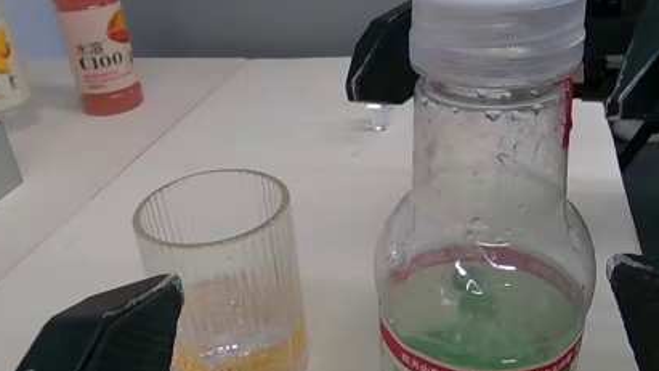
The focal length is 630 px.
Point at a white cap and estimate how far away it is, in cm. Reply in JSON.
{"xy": [493, 23], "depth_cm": 13.6}
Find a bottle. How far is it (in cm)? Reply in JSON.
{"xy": [486, 256], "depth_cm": 16.5}
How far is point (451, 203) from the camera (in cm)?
16.4
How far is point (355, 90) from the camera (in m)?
0.201
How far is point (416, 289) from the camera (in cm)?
17.3
